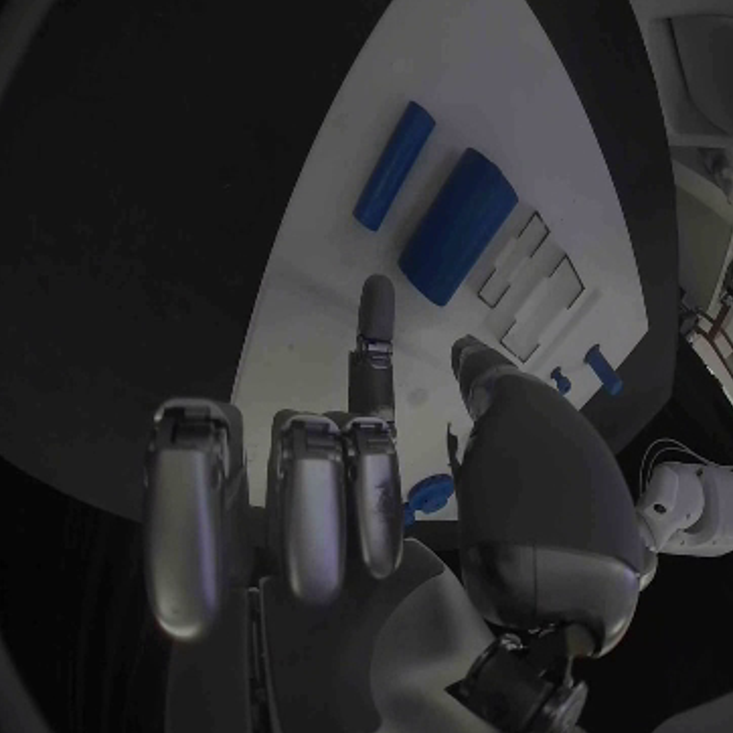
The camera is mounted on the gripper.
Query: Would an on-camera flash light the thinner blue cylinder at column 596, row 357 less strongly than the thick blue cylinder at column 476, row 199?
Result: yes
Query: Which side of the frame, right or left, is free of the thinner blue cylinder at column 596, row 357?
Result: left
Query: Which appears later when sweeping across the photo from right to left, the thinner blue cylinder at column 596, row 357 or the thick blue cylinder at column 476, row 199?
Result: the thick blue cylinder
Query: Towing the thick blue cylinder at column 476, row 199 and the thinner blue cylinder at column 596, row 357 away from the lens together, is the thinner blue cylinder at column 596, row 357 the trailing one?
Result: no
